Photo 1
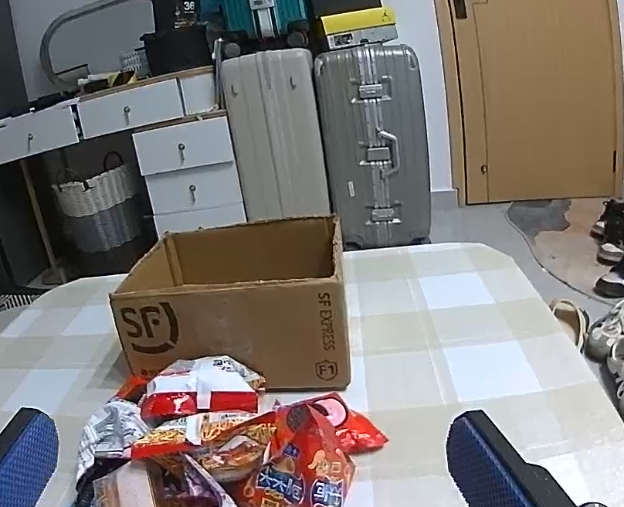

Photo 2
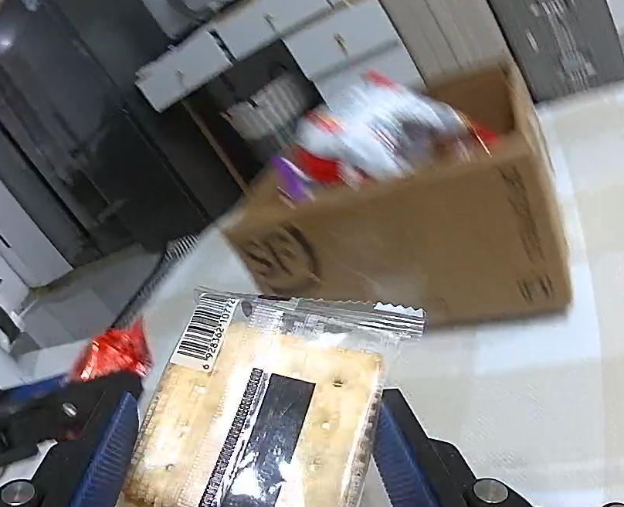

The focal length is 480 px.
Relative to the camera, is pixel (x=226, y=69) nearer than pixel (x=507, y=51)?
no
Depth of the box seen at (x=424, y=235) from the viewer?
roughly 0.26 meters
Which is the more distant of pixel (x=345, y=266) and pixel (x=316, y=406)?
pixel (x=345, y=266)
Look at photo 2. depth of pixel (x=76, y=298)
roughly 2.86 meters
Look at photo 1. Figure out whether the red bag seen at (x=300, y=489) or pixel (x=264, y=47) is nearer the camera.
the red bag seen at (x=300, y=489)
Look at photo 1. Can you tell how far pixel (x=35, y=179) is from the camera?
roughly 2.01 meters
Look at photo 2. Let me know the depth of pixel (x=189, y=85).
roughly 1.89 meters
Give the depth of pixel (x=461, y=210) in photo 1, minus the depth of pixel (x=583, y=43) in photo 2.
1.10 meters
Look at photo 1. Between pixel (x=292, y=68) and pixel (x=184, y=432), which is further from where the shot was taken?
pixel (x=292, y=68)
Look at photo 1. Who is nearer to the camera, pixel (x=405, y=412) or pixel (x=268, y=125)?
pixel (x=405, y=412)
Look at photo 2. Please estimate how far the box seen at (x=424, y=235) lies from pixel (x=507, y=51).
roughly 1.42 meters
